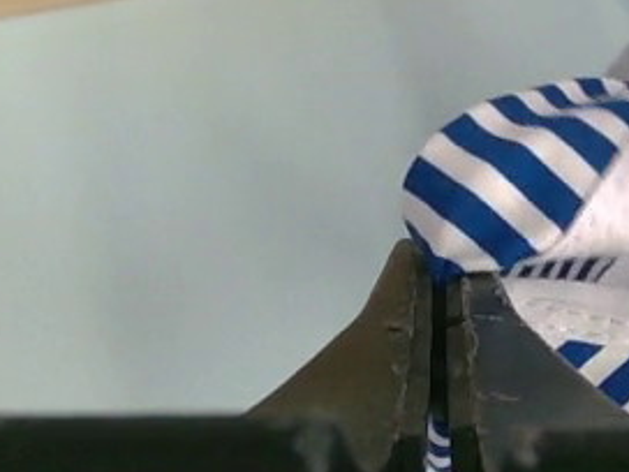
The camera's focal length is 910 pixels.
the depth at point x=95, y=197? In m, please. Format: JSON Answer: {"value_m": 0.480}
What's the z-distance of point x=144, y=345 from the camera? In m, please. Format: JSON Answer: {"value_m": 0.466}
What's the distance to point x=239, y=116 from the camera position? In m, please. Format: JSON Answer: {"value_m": 0.491}
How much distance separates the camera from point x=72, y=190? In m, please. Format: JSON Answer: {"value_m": 0.480}
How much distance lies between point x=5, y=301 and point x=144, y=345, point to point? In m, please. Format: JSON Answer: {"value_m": 0.070}
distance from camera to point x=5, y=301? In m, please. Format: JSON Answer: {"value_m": 0.468}
